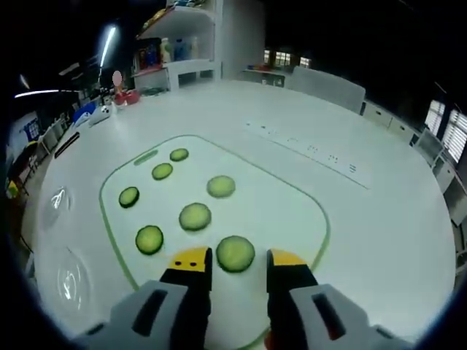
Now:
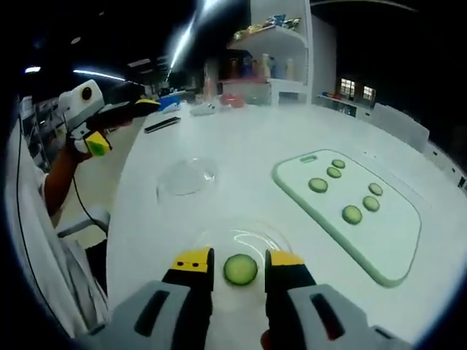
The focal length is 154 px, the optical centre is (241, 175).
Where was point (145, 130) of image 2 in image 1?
[55, 154]
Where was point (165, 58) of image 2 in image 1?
[94, 58]
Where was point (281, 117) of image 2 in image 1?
[165, 105]
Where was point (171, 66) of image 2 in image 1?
[101, 65]
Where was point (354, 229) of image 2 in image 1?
[144, 261]
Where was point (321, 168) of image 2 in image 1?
[150, 168]
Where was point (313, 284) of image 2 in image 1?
on the gripper
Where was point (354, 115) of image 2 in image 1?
[281, 85]
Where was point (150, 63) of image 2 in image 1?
[80, 67]
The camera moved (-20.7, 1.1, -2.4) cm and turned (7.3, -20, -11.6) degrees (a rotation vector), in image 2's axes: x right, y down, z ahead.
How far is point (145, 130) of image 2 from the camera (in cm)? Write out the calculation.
In image 1: (55, 154)
Lens distortion: too large to triangulate
Depth by eye: about 52.7 cm
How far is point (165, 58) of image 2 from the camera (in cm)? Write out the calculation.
In image 1: (94, 58)
Lens distortion: too large to triangulate
Depth by eye: about 416.8 cm
